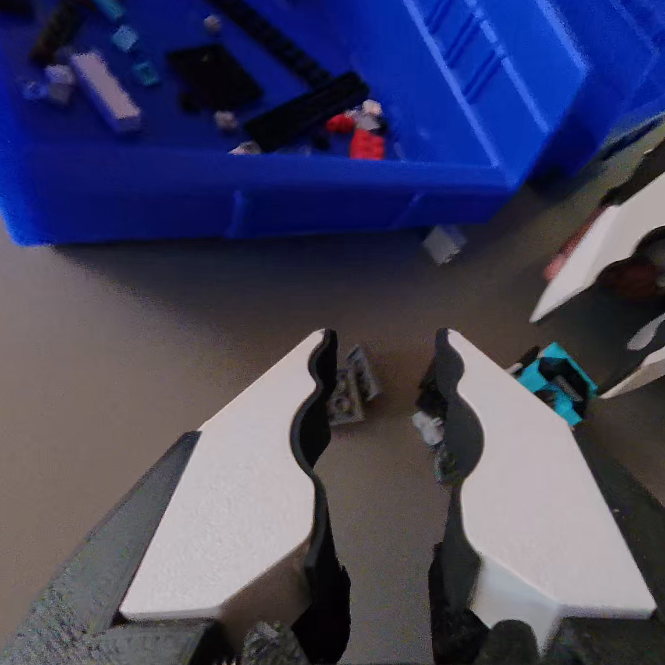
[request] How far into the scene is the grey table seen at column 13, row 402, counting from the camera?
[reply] The camera is 0.157 m from the grey table seen at column 13, row 402.
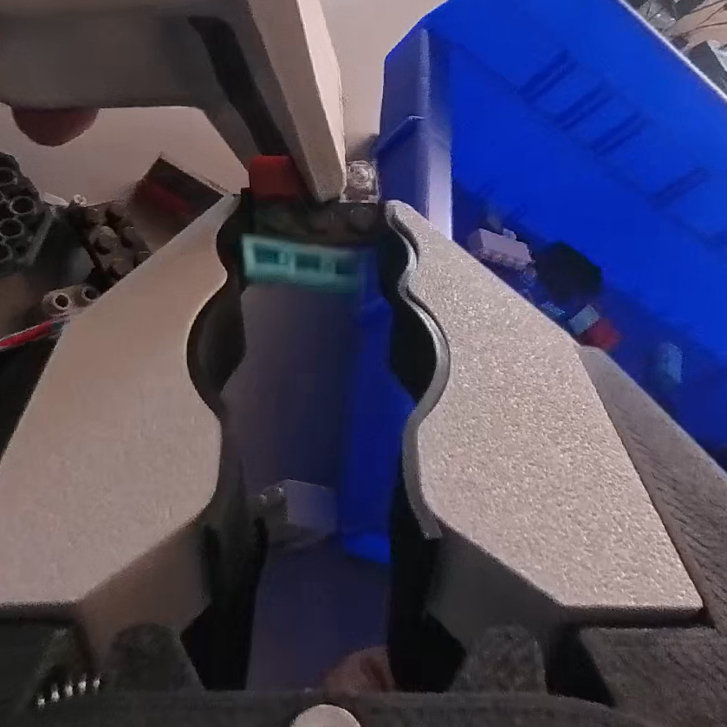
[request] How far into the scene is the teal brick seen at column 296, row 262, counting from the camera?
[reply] The camera is 0.129 m from the teal brick seen at column 296, row 262.
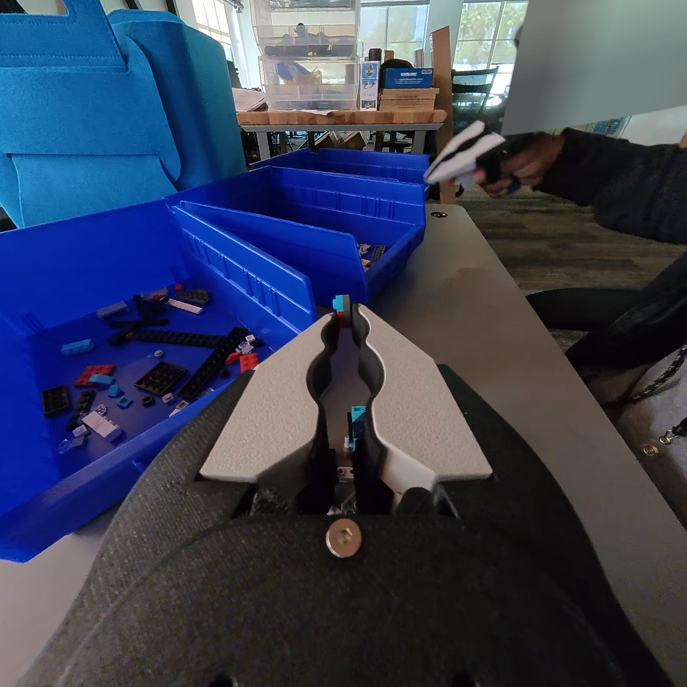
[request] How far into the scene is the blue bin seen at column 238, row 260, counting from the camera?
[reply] The camera is 0.275 m from the blue bin seen at column 238, row 260.
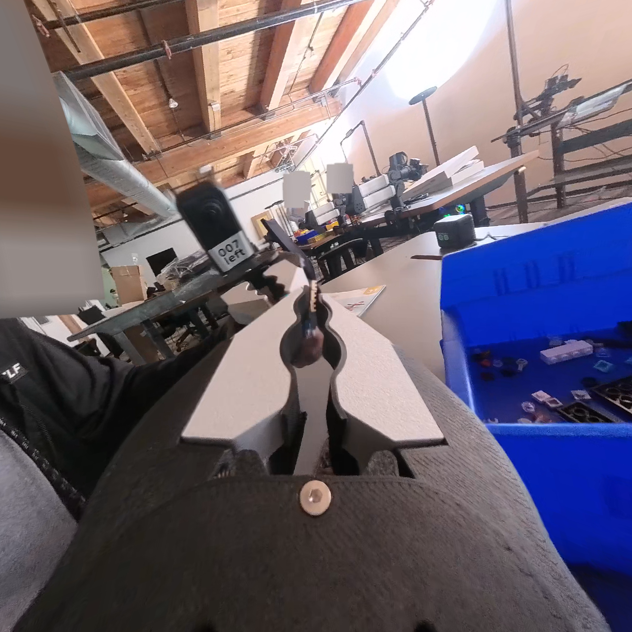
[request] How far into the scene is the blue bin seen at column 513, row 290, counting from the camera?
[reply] The camera is 0.250 m from the blue bin seen at column 513, row 290.
